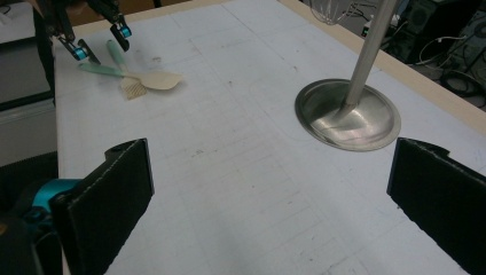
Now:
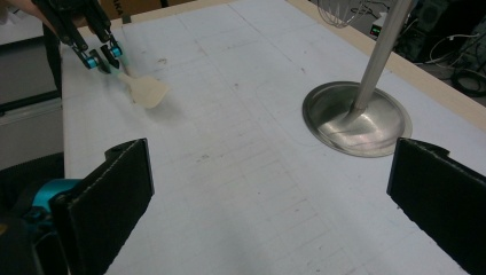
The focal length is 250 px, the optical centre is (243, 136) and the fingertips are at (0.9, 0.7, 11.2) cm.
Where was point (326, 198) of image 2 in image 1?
[318, 191]
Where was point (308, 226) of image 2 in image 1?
[301, 217]
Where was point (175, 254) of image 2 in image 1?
[170, 247]
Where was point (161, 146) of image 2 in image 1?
[155, 142]
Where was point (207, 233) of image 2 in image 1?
[202, 225]
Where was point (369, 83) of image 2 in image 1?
[359, 79]
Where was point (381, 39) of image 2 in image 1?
[369, 36]
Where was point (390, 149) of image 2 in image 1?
[380, 144]
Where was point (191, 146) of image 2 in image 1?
[186, 141]
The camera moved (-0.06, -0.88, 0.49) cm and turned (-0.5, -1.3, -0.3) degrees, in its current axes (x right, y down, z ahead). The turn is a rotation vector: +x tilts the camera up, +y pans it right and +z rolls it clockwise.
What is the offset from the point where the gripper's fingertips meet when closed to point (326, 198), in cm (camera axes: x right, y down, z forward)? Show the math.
Match in image 1: (318, 191)
Lens distortion: small
Without the rotation = (318, 191) rotated by (0.5, 1.3, 0.3) degrees = (324, 190)
Parallax in y = 190 - 198 = -8 px, too small to triangulate
Estimated depth: about 27.2 cm
Right of the camera = (x - centre x) * depth / focal length = (326 - 243) * 27.2 / 250 = 9.0 cm
Down from the camera = (y - centre y) * depth / focal length = (198 - 136) * 27.2 / 250 = 6.7 cm
Offset = (right, down, depth) - fingertips = (9.0, 6.7, 27.2) - (0.9, 0.7, 11.2) = (8.1, 6.0, 16.0) cm
Between the fingers? no
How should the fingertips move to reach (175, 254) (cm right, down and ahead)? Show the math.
Match in image 1: (170, 247)
Lens distortion: small
Without the rotation = (170, 247) rotated by (0.5, 1.3, 0.3) degrees = (176, 243)
Parallax in y = 243 - 254 = -11 px
Pixels from centre = 243 - 136 = 107 px
Depth = (focal length * move down - pixels from centre * move ahead) / parallax = (250 * (-0.88) - 107 * 0.49) / (-11) = (-220 - 52.43) / (-11) = -272.43 / (-11) = 24.8 cm
Right of the camera = (x - centre x) * depth / focal length = (175 - 243) * 24.8 / 250 = -6.7 cm
Down from the camera = (y - centre y) * depth / focal length = (254 - 136) * 24.8 / 250 = 11.7 cm
Offset = (right, down, depth) - fingertips = (-6.7, 11.7, 24.8) - (0.9, 0.7, 11.2) = (-7.6, 11.0, 13.6) cm
Between the fingers? no
